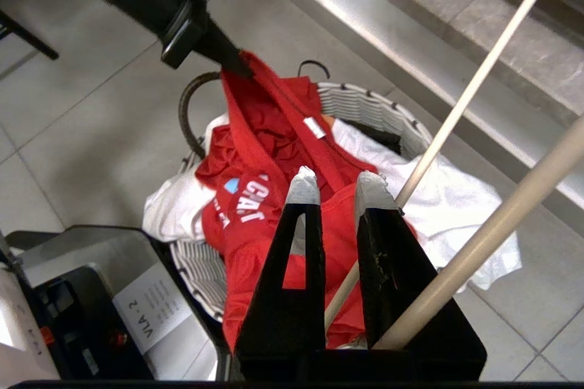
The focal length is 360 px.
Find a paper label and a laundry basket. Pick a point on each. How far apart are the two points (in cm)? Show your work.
Paper label: at (151, 304), depth: about 53.1 cm
Laundry basket: at (355, 104), depth: about 51.0 cm
Offset across the image: about 42.4 cm
Depth offset = 53.1 - 51.0 = 2.1 cm
Distance = sqrt(offset across the image^2 + depth offset^2) = sqrt(42.4^2 + 2.1^2) = 42.5 cm
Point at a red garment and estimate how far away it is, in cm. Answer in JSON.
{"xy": [266, 145], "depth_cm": 43.0}
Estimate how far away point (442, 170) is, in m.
0.408
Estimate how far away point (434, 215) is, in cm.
39.1
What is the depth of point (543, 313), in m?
0.665
